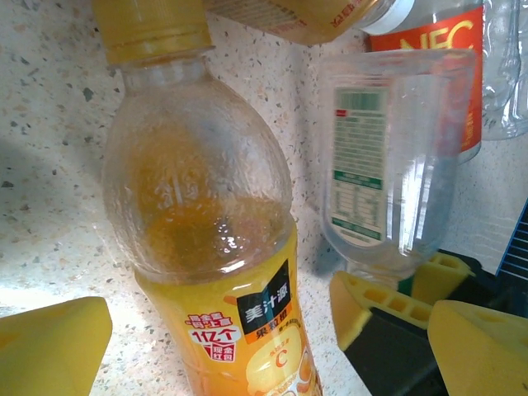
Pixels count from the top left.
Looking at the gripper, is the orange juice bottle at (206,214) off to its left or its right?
left
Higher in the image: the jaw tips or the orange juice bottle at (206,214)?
the orange juice bottle at (206,214)
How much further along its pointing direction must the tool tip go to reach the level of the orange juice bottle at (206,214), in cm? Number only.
1.2
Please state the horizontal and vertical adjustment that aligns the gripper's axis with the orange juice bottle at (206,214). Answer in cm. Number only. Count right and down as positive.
[-1.8, -2.6]
